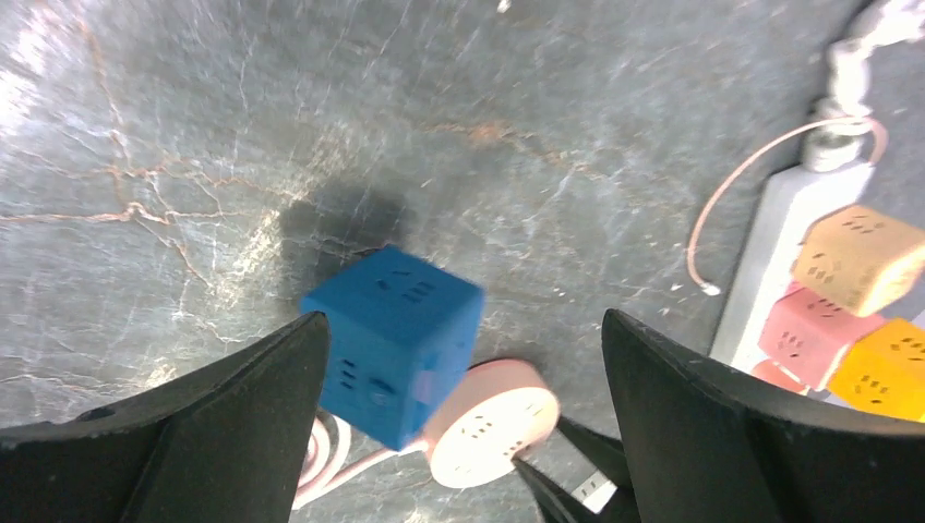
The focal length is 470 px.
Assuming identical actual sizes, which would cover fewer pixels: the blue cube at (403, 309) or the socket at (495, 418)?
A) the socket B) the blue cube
A) the socket

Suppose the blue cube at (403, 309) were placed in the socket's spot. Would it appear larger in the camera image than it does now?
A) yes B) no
B) no

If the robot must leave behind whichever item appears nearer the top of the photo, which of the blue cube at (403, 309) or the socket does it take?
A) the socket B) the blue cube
A) the socket

